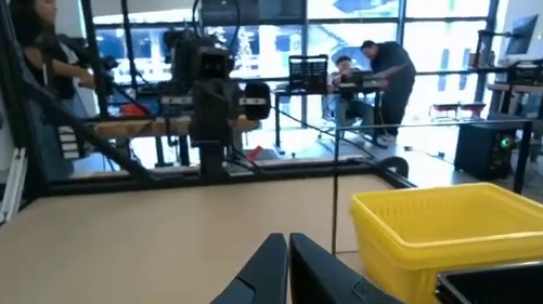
Input: Scanning this image left to right, as in English, would you reach the yellow basket at (431,230) before or after the centre?
Output: after
Input: Which side, left or right, should the arm veer to deliberately nudge the yellow basket at (431,230)?
Output: right
